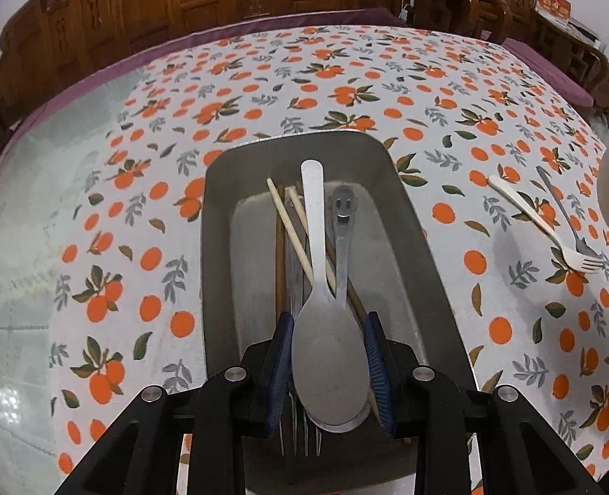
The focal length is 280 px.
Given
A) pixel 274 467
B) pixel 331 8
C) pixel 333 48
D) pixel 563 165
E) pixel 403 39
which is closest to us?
pixel 274 467

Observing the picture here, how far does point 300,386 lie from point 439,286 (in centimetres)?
8.7

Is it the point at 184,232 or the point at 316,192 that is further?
the point at 184,232

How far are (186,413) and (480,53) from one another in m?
0.701

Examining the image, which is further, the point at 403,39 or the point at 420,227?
the point at 403,39

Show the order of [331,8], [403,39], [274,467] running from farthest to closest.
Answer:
[331,8], [403,39], [274,467]

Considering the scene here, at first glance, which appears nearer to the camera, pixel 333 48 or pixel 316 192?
pixel 316 192

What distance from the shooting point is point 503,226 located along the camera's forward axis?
204mm

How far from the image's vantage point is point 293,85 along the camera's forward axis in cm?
32.0

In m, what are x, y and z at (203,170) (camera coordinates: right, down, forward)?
(-0.097, -0.073, 0.252)

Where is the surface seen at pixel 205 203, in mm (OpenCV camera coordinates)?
(-60, -26, 164)

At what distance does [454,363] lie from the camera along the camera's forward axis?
0.412ft

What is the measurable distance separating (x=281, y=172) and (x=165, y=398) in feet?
0.592

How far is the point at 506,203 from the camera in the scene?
0.216 meters

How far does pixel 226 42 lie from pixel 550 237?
605 millimetres

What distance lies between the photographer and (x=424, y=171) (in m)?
0.236

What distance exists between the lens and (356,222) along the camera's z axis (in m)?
0.210

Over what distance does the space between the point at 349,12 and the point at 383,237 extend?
109.0cm

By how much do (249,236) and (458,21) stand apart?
818mm

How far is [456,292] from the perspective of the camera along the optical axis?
0.591 ft

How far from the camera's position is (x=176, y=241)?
21.6 cm

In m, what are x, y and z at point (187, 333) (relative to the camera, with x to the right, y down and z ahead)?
(-0.082, 0.059, 0.179)

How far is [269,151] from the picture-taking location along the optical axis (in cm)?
19.5
